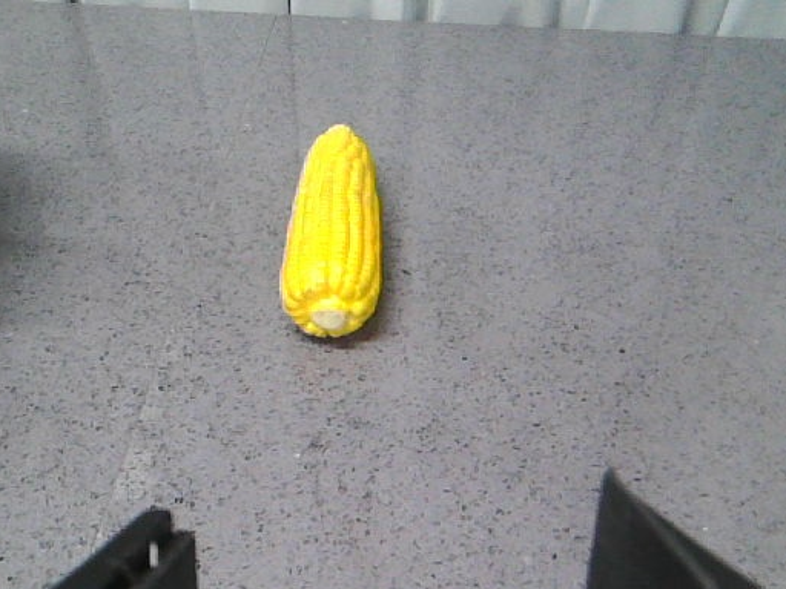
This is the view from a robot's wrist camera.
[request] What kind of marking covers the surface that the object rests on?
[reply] Small dark speckles
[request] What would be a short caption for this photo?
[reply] Ear of yellow corn on a grey surface
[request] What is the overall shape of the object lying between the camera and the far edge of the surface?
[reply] It is long and rounded, tapering toward its far end.
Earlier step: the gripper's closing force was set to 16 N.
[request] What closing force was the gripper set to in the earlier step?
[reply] The gripper's closing force was set to 16 N.
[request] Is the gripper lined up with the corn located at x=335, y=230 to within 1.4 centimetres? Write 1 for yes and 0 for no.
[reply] 0
